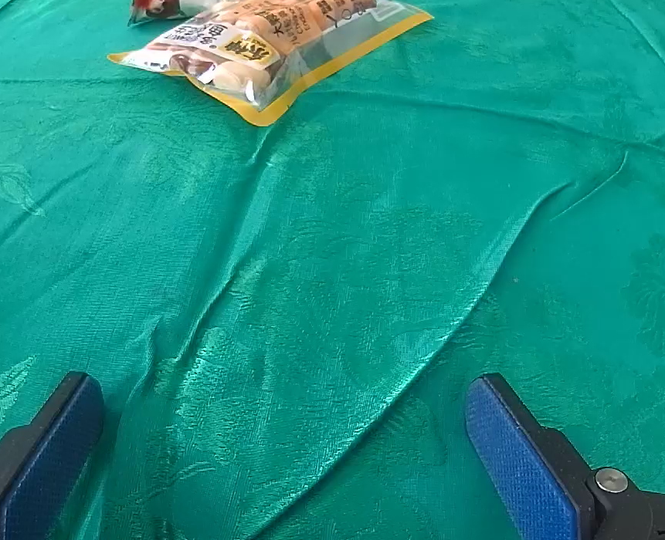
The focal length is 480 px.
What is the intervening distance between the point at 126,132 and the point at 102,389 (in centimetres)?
10.8

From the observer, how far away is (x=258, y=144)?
17.0 cm

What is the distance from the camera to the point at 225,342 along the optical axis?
4.89 inches

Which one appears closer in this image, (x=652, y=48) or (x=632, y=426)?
(x=632, y=426)

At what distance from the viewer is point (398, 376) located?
122 millimetres

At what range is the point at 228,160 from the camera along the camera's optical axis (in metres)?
0.164

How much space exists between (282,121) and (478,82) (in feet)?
0.322

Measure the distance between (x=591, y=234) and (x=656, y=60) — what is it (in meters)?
0.218

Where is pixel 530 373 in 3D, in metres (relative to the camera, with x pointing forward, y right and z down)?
(0.125, 0.056, 0.029)

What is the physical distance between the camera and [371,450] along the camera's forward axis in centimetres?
11.1

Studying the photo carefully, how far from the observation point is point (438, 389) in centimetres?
12.1

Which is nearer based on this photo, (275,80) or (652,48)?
(275,80)

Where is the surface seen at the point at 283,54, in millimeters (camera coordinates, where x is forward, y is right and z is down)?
(178, -18, -87)

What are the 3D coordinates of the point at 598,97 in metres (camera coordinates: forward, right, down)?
(0.212, 0.144, -0.088)

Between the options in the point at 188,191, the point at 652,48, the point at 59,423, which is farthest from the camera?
the point at 652,48

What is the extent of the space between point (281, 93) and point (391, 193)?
6.3 cm

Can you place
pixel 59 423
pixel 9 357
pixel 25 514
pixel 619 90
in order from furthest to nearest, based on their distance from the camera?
pixel 619 90
pixel 9 357
pixel 59 423
pixel 25 514

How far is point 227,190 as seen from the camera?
0.510 feet

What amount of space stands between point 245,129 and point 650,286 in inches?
6.45

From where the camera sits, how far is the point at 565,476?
0.245ft

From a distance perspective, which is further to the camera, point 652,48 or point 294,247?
point 652,48

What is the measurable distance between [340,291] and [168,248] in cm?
5.5

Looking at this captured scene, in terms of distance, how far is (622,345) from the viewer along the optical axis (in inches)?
5.17
